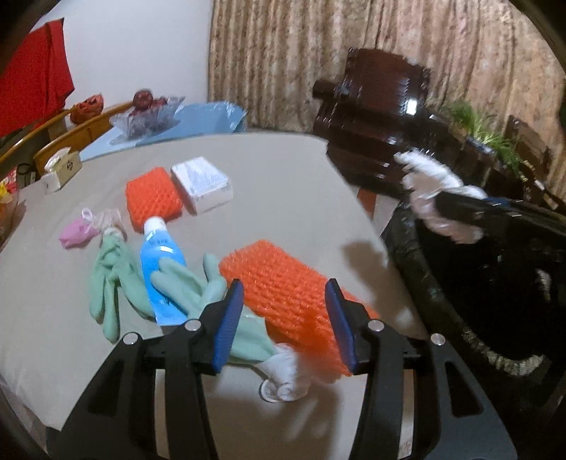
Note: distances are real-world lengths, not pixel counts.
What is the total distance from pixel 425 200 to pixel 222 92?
2.57 metres

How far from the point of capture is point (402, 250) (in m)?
0.20

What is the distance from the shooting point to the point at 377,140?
1086mm

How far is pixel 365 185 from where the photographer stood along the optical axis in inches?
52.25

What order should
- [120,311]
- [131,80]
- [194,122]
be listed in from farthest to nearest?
1. [131,80]
2. [194,122]
3. [120,311]

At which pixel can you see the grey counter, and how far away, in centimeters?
[283, 184], 32.1 centimeters

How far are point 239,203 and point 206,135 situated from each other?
316 mm

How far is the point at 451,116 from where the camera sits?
44.43 inches

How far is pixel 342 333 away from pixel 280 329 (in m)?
0.08

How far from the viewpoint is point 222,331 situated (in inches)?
3.04

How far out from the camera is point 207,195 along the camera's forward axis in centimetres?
25.1

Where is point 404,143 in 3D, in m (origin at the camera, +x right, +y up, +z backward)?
(0.724, 0.537, -1.091)

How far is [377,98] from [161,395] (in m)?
1.93

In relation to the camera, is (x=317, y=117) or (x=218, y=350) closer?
(x=218, y=350)

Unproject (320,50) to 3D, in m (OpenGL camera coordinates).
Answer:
(0.327, 1.670, -1.463)

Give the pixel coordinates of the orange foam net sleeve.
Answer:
(283, 294)

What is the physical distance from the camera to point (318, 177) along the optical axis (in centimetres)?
34.6

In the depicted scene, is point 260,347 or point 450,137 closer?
point 260,347

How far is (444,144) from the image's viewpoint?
132.6cm
